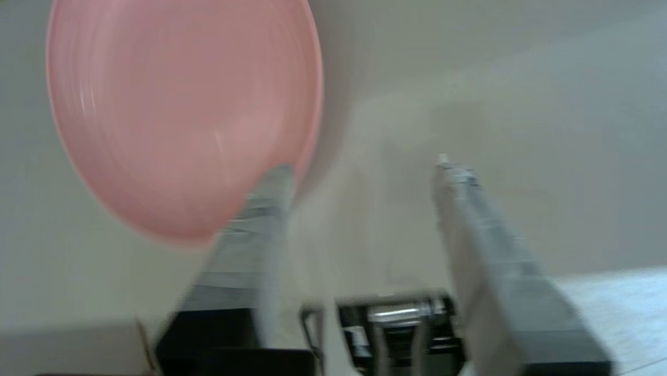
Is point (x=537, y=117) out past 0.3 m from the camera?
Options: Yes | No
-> No
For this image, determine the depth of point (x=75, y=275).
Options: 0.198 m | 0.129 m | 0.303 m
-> 0.303 m
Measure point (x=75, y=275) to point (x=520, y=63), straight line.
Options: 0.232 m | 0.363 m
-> 0.363 m
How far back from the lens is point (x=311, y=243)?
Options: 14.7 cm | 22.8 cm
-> 22.8 cm
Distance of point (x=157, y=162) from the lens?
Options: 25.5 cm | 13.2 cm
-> 25.5 cm
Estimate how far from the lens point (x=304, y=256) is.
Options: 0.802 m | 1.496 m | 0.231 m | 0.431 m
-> 0.231 m
